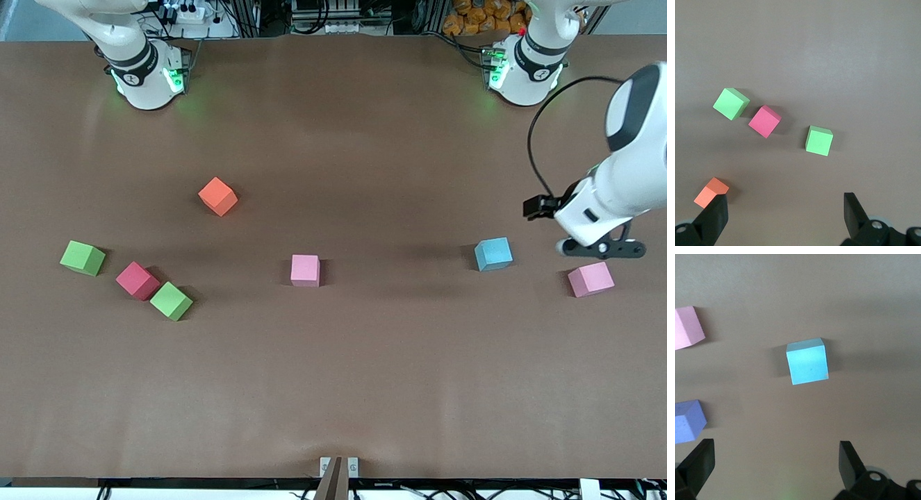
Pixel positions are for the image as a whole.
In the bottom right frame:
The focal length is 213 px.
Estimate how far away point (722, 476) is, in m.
0.518
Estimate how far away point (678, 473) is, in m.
0.107
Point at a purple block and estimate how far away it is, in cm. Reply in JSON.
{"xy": [681, 422], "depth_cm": 39.2}
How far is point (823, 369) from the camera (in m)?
0.350
